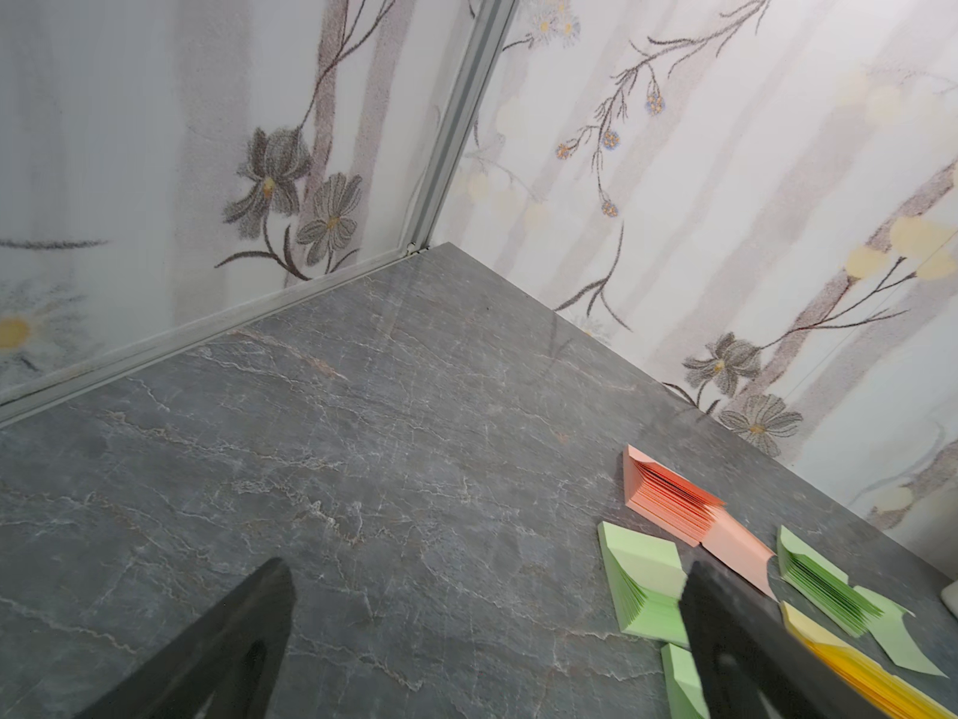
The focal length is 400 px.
Say the move that gets the fingers lined up with the green page at x=685, y=690.
=> Just 12.8cm to the right and 20.0cm down.
If the end effector travels 10cm straight along where it's pointed, does it stop short of the green page at x=685, y=690? Yes or no?
=> no
